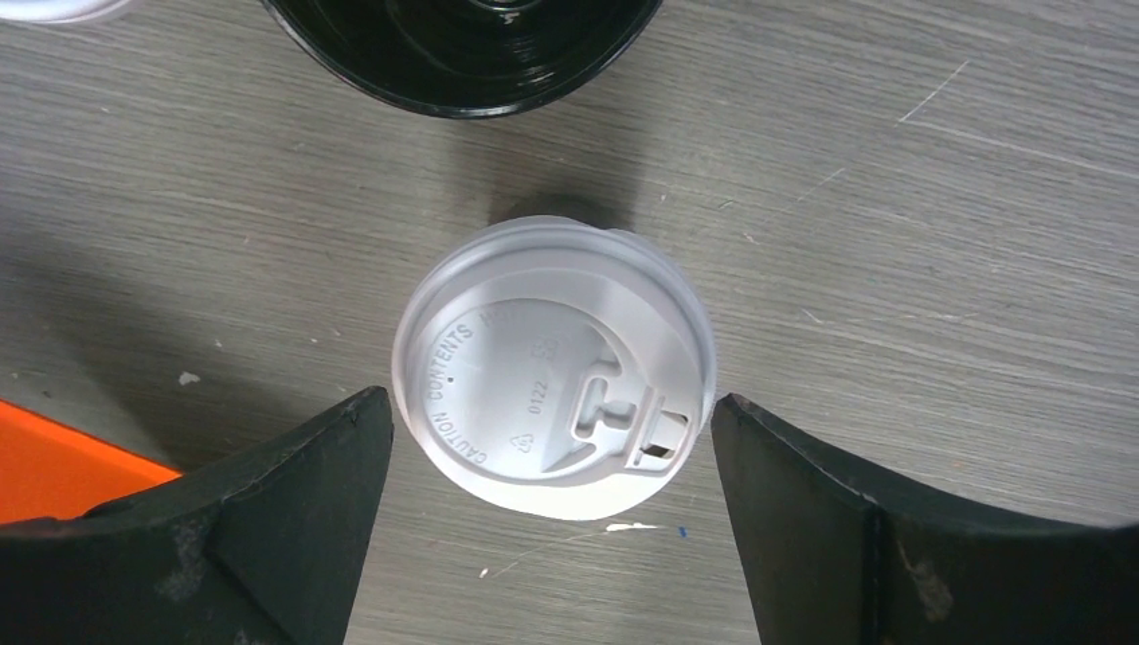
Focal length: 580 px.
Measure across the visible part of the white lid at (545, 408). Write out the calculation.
True size ≈ 8.2 cm
Endpoints: (524, 511), (585, 225)
Size in the image = √((585 − 524)² + (511 − 225)²) = 292 px
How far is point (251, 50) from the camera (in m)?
0.21
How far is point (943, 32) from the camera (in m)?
0.20
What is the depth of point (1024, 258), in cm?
24.1
